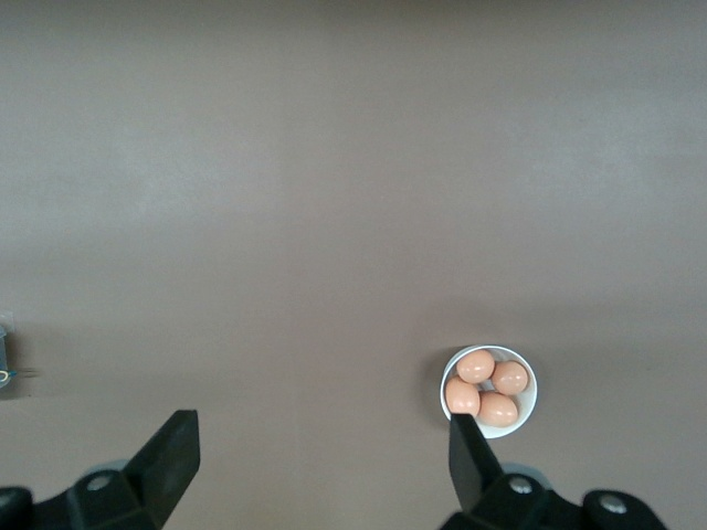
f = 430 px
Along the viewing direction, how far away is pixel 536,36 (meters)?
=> ~0.523 meters
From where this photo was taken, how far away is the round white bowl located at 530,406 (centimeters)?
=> ~52.6 centimeters
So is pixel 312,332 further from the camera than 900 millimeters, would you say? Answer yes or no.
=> no
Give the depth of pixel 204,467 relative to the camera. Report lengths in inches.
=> ~23.1 inches
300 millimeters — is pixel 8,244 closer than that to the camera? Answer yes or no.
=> no
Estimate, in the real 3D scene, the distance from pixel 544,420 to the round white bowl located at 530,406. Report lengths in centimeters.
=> ~6.6 centimeters
